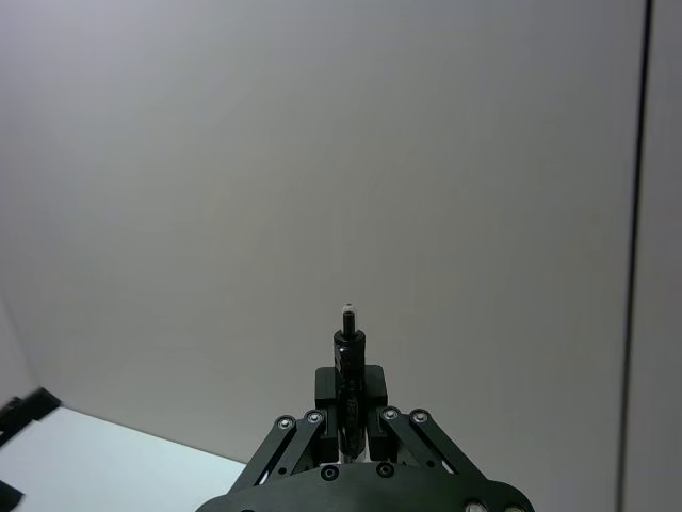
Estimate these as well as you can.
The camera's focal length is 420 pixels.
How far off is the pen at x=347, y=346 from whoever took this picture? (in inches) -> 6.0 in
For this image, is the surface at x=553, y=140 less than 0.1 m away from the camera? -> No
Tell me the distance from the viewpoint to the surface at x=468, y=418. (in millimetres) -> 405 mm
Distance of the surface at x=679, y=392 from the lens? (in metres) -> 0.311 m
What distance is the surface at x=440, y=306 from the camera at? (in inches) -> 15.0 in
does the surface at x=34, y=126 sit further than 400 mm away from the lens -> Yes
